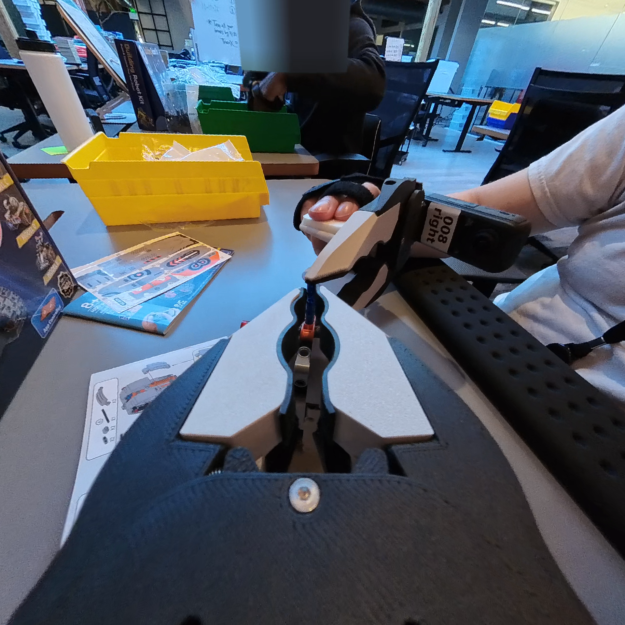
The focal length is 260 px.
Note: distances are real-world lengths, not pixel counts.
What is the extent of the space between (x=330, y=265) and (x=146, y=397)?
0.20 metres

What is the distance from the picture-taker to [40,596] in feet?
0.14

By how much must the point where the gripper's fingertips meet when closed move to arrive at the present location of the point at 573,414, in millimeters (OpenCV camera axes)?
(227, 103, 74)

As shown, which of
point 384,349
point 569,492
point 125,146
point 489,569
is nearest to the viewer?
point 489,569

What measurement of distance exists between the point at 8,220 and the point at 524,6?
753.8cm

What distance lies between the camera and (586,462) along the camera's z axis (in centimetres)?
19.9

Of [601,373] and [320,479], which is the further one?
[601,373]

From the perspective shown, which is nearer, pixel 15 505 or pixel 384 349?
pixel 384 349

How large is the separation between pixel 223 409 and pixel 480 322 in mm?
329

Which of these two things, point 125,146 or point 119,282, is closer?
point 119,282

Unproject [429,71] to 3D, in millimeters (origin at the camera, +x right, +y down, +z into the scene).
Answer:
(451, -931, 1011)

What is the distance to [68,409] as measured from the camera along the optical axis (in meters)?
0.22

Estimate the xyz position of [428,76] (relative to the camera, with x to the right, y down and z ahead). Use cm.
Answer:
(44.8, -91.2, 101.5)

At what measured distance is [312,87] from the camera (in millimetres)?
757

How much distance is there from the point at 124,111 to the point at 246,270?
1283 millimetres

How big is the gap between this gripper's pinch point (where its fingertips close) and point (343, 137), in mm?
1063

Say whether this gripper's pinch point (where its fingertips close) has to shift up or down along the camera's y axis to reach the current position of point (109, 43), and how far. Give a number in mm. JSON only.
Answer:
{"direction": "up", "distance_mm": 990}

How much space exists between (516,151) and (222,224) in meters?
1.92

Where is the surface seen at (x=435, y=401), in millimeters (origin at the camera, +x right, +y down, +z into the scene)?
(34, 25, 72)

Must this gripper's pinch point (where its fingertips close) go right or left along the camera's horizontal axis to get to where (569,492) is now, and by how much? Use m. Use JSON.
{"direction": "right", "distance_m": 0.198}

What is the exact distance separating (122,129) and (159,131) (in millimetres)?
125

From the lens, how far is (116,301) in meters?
0.31

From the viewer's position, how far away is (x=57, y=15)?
3.89m

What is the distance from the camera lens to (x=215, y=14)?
2.58 metres

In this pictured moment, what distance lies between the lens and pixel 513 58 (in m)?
4.34

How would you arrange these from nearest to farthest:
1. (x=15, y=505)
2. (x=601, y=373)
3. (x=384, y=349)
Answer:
(x=384, y=349)
(x=15, y=505)
(x=601, y=373)

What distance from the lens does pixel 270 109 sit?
0.81m
